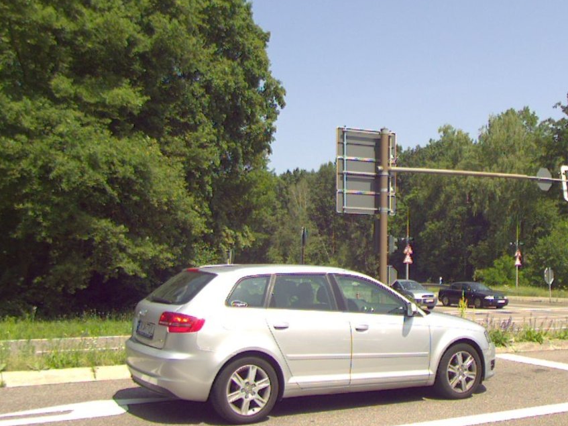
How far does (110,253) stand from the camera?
895 inches

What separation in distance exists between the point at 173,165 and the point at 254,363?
19617 mm

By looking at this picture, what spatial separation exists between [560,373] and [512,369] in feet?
2.03

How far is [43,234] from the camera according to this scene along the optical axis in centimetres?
2621

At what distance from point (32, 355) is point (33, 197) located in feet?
47.8

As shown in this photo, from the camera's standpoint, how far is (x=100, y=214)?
87.9ft

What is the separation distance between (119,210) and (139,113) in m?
4.08

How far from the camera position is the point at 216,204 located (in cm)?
3348

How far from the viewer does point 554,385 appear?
24.8ft

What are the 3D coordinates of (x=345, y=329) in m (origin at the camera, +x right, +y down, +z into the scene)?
(0.61, 1.11, 6.44)

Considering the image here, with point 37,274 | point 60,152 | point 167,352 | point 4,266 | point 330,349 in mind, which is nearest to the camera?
point 167,352

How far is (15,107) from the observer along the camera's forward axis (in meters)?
21.0

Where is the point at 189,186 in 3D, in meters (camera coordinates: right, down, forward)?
(-3.96, -1.04, 28.25)

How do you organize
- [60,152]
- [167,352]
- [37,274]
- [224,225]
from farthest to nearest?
[224,225] → [37,274] → [60,152] → [167,352]

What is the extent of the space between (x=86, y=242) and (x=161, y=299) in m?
21.5

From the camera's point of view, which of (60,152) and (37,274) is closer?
(60,152)

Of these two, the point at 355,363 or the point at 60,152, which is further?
the point at 60,152

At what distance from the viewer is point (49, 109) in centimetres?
2138

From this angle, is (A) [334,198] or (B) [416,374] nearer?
(B) [416,374]

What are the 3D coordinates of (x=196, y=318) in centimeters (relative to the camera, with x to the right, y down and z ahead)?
(-78, 91, 594)

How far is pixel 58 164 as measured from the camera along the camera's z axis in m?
20.4

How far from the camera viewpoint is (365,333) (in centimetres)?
651

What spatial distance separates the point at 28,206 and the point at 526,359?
1641 centimetres
